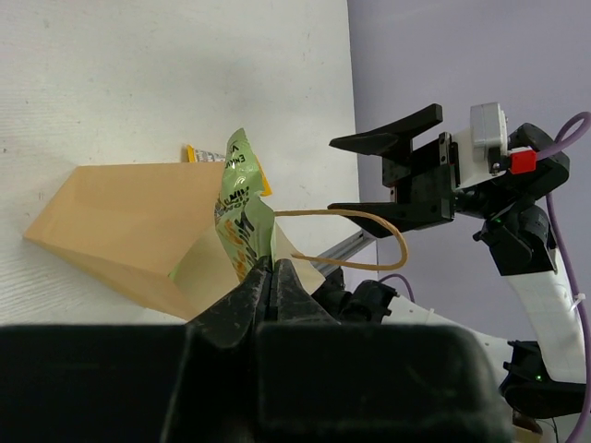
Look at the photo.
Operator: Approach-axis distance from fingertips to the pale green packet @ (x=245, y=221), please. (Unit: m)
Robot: The pale green packet @ (x=245, y=221): 0.016 metres.
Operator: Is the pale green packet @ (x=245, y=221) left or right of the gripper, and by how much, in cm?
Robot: Approximately 1.3 centimetres to the left.
